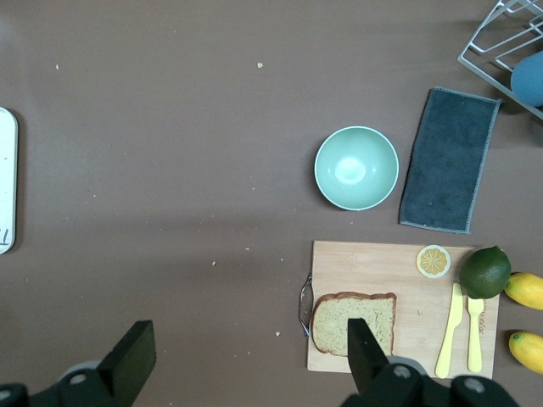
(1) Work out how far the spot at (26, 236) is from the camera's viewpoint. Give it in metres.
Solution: Roughly 0.590 metres from the viewpoint.
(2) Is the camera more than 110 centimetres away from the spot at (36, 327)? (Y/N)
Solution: N
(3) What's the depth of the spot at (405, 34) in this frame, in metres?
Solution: It's 0.545 metres away.
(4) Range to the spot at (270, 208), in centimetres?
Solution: 57.4 centimetres, roughly.
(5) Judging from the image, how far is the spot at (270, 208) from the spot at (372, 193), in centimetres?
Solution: Roughly 17.3 centimetres.
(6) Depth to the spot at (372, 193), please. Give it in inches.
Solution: Roughly 21.1 inches.
